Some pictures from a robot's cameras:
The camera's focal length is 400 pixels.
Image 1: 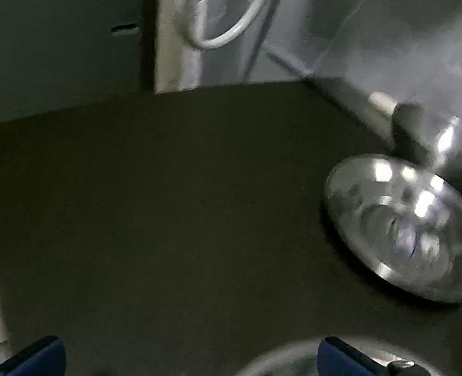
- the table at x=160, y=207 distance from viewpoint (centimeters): 30.0
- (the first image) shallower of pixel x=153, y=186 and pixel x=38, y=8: pixel x=153, y=186
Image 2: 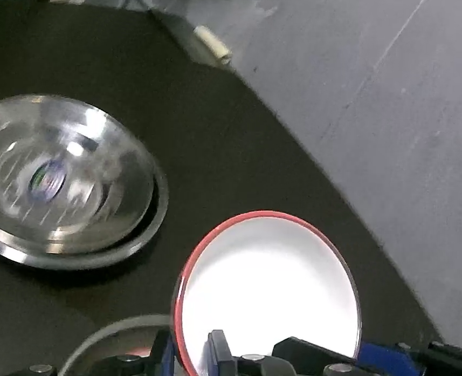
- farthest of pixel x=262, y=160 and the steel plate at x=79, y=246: pixel x=262, y=160
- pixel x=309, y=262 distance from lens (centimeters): 17.5
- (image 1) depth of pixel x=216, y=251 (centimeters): 27.4
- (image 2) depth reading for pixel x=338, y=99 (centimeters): 51.5
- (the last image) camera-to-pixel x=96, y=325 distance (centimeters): 24.2
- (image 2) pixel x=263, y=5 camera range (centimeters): 58.0
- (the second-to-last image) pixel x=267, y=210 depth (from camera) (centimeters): 31.8
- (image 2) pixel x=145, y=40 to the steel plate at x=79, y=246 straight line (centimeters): 42.2
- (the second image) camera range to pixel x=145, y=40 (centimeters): 57.2
